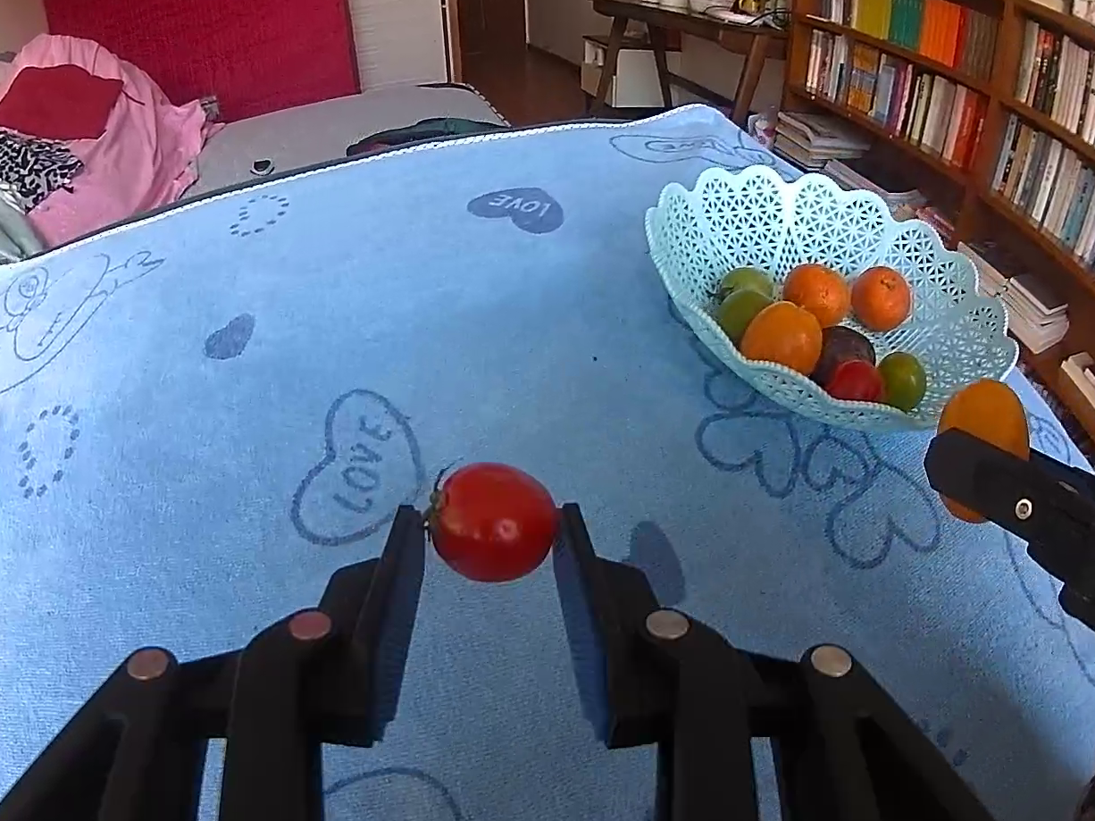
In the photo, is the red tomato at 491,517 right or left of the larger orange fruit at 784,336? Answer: left
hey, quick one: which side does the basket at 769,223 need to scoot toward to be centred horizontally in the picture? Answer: left
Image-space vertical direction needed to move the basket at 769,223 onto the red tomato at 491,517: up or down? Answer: down
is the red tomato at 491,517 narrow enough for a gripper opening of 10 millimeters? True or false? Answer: false
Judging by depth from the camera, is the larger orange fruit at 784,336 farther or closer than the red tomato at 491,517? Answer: farther
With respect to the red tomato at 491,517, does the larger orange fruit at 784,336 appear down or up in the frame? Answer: up
